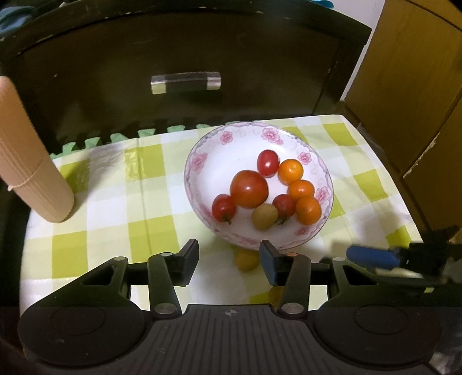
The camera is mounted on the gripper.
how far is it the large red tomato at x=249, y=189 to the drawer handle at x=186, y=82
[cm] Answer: about 16.0 cm
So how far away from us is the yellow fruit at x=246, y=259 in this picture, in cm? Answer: about 21.8 cm
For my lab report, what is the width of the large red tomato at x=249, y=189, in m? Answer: about 0.042 m
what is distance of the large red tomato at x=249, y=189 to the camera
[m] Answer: about 0.233 m
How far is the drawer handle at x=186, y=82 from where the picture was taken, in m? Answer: about 0.248 m
